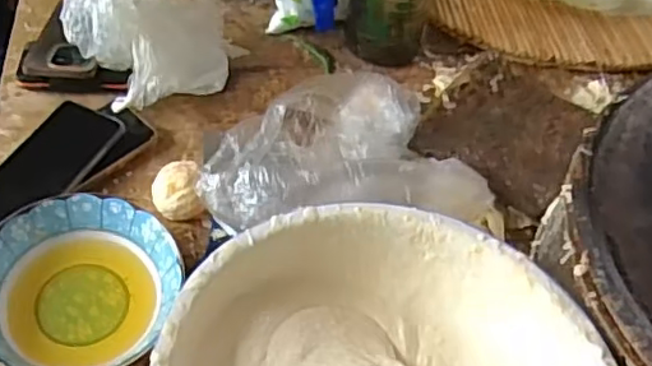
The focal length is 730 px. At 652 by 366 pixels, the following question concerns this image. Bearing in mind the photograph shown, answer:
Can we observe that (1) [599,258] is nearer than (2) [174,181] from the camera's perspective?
Yes

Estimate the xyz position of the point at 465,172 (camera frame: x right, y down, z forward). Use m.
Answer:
(0.119, -0.009, 0.668)

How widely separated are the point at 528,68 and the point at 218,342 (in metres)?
0.484

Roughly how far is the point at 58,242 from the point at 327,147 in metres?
0.262

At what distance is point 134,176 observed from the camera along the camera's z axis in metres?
0.690

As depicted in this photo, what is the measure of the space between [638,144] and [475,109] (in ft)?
0.680

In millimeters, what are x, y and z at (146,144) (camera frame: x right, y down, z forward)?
(-180, -38, 707)

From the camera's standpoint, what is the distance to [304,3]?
807 mm

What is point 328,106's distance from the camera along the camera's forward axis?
71.4 centimetres

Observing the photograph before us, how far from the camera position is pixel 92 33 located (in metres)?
0.702

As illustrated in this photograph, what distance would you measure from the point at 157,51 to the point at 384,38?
238 mm

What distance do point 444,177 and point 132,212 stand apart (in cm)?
27.5

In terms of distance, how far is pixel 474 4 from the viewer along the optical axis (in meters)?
0.870

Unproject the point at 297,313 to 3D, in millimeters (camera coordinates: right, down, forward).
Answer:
(-23, 99, 550)

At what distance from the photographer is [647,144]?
1.855 ft

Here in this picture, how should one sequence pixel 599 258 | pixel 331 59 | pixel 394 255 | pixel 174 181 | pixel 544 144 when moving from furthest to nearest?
pixel 331 59 → pixel 544 144 → pixel 174 181 → pixel 394 255 → pixel 599 258

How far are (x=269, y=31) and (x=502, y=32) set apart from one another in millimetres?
254

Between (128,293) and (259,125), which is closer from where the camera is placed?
(128,293)

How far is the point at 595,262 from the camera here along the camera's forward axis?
1.663 ft

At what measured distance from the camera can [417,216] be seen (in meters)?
0.564

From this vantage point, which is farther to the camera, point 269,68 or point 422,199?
point 269,68

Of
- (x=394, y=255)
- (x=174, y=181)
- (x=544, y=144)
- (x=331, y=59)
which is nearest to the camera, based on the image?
(x=394, y=255)

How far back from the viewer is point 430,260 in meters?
0.577
